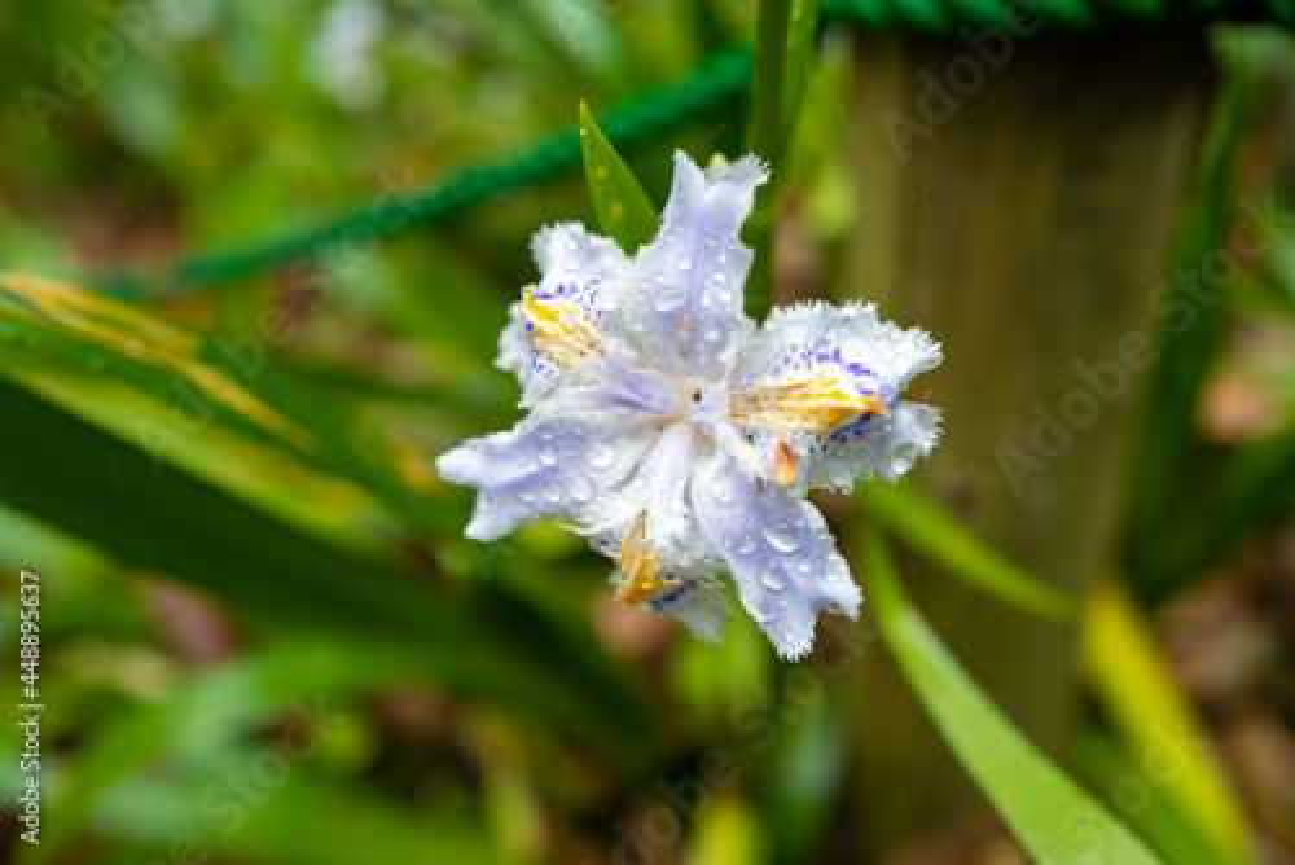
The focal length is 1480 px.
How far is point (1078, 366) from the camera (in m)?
0.221
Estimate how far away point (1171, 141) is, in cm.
20.3
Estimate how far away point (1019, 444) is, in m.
0.230
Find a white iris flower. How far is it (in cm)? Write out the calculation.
Pixel: (698, 418)
Edge pixels: (527, 288), (858, 589)
Size in pixels = sqrt((858 - 527)^2 + (589 - 288)^2) = 447 px
Physical size: about 4.6 cm
Distance = focal length * physical size / size in pixels = 1480 * 4.6 / 447 = 15.2 cm
